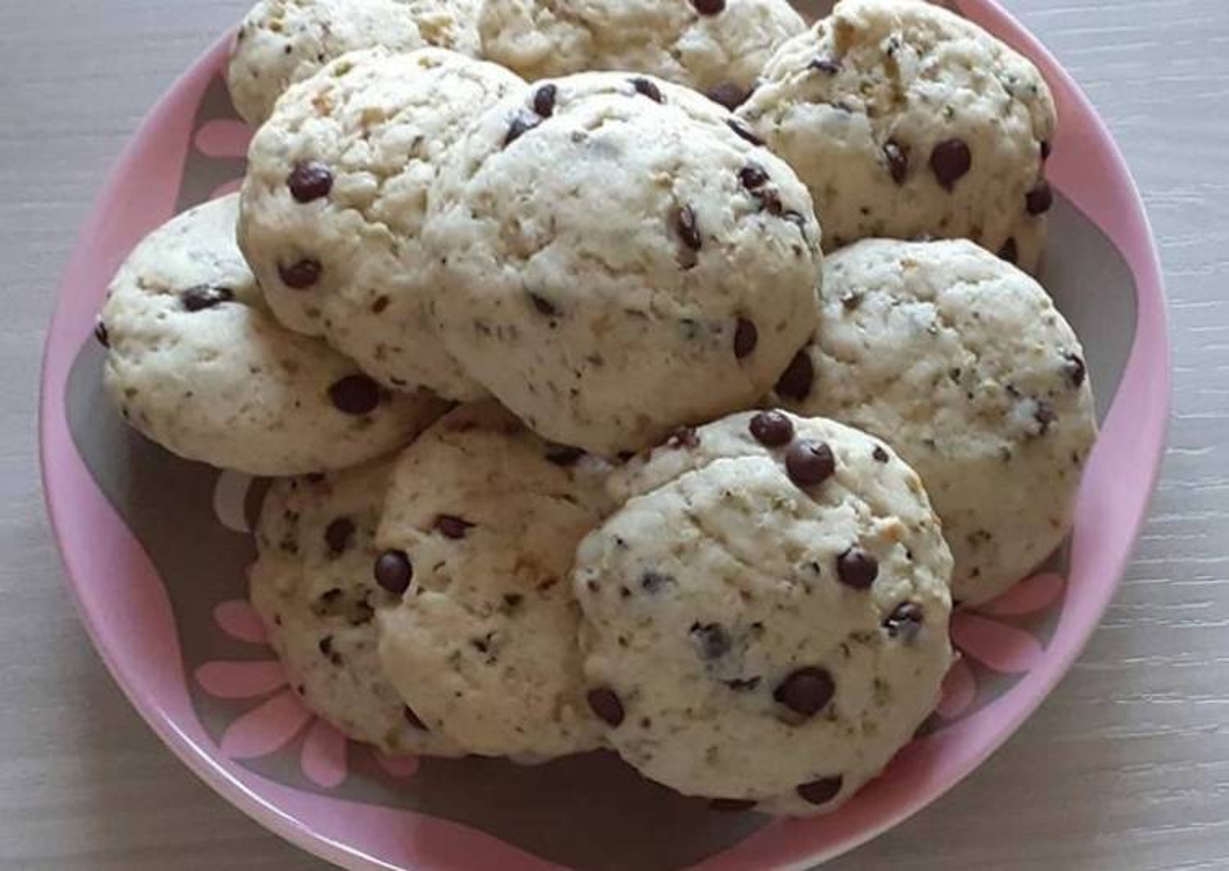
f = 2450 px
Which lies at a shorter distance from the camera: the cookie located at (765, 611) or the surface at (9, 596)?
=> the cookie located at (765, 611)
Depth of the surface at (519, 577) from the viewer in cm? No need to be exact.
=> around 44 cm
Where along the depth axis is the surface at (95, 469), counting from the camera in cm? No need to be exact.
=> around 48 cm
